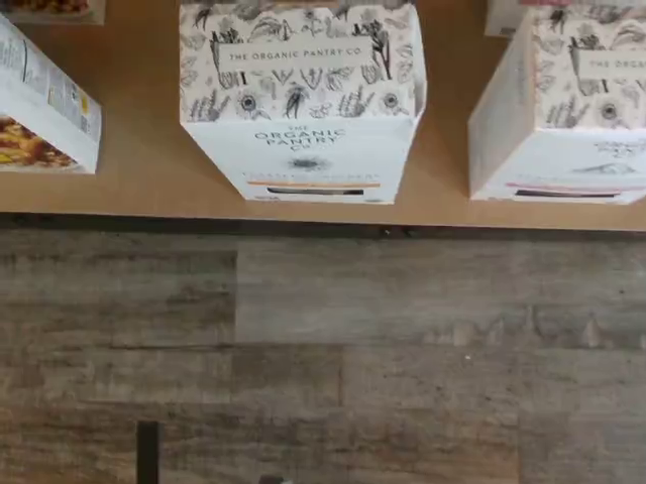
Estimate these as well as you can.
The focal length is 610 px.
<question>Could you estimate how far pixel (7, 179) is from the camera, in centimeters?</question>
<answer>49.7 cm.</answer>
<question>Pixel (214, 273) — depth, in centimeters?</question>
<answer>55.5 cm.</answer>
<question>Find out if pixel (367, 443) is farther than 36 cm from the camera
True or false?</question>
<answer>True.</answer>
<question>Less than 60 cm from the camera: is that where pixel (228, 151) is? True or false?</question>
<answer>True.</answer>
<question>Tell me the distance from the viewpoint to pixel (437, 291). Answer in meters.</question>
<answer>0.542 m.</answer>
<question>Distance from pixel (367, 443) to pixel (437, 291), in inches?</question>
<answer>5.7 in.</answer>
